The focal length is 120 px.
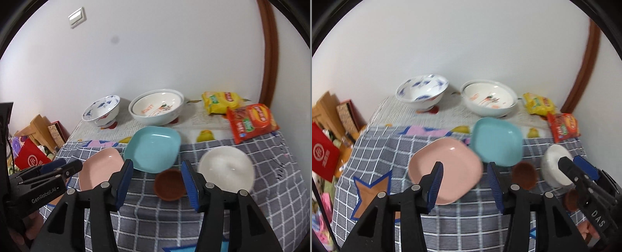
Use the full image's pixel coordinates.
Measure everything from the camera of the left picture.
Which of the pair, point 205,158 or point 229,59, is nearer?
point 205,158

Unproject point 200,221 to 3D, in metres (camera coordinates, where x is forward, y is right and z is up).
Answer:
(0.173, 0.084, -0.174)

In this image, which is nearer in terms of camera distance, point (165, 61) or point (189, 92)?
point (165, 61)

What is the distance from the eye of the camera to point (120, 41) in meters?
0.354

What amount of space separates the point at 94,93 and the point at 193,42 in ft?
1.669

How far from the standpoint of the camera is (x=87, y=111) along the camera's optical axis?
46.9cm

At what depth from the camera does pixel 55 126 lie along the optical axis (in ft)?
2.046

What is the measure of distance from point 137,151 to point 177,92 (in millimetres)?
263

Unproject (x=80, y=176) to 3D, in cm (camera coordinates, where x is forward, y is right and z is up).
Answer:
(27.2, -21.8, -12.8)

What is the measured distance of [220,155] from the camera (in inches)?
9.14

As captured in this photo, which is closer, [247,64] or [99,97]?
[247,64]

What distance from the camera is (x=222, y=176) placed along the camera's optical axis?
224 mm

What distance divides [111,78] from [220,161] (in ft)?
1.690

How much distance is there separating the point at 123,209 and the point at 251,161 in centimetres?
33.6

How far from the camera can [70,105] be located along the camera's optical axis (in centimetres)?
56.6

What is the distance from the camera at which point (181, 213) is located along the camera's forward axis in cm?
18.8

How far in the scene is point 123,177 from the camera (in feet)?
0.278
